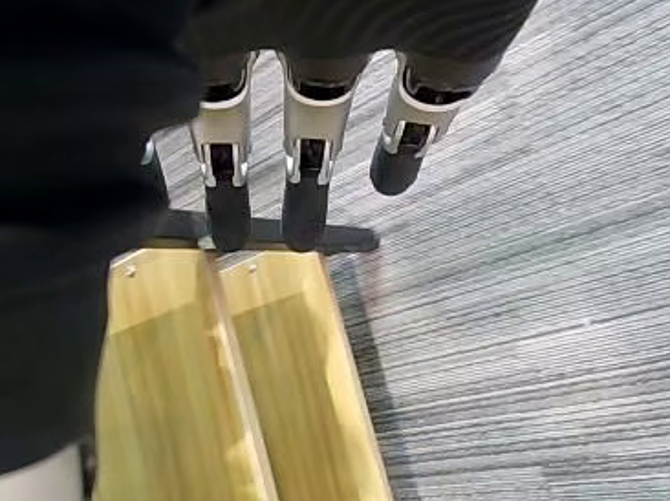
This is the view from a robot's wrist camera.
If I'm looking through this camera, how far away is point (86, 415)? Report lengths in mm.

62

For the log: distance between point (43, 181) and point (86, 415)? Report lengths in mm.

30

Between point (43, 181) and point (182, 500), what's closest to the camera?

point (43, 181)

